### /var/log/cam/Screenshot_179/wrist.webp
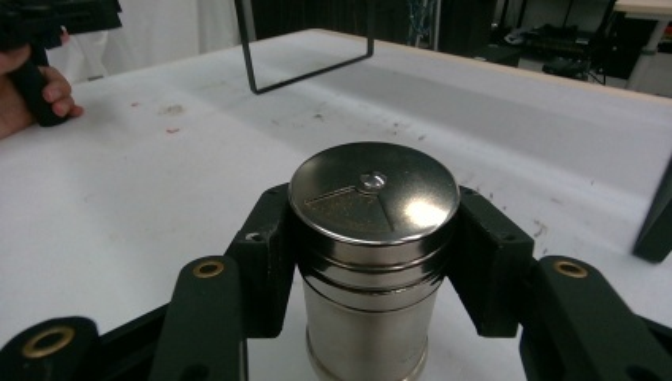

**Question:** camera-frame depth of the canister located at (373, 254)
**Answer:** Its depth is about 64 mm.

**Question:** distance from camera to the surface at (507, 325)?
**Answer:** It's roughly 74 mm from the lens.

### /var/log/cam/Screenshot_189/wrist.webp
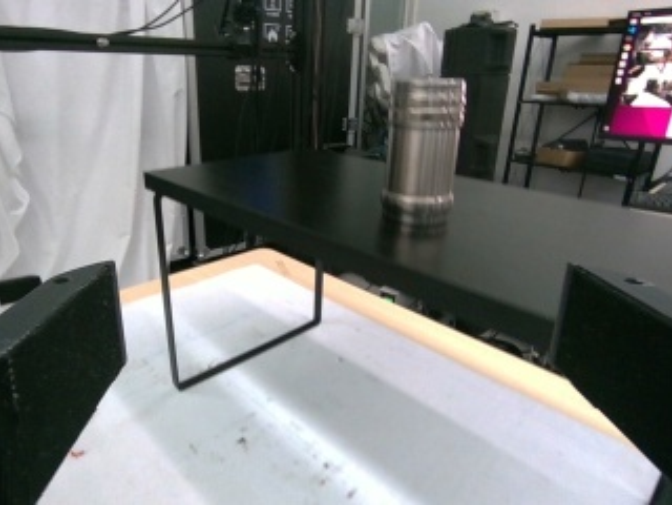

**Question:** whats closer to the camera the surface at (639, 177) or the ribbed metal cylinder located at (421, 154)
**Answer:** The ribbed metal cylinder located at (421, 154) is in front.

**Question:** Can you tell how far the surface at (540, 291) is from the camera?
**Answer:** That's 195 mm.

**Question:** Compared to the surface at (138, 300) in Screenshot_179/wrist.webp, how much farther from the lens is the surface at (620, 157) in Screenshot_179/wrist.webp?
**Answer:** Around 91 mm deeper.

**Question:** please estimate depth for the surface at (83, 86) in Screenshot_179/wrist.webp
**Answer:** Somewhere near 431 mm.

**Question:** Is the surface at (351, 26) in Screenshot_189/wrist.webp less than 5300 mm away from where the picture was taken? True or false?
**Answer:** true

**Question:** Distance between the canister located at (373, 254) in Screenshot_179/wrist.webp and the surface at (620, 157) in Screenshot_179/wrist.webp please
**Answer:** Roughly 290 mm.

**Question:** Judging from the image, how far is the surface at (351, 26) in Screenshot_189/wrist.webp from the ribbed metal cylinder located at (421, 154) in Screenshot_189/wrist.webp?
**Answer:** That's roughly 2472 mm.

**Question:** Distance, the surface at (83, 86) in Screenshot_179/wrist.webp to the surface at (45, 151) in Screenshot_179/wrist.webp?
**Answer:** Best guess: 177 mm.

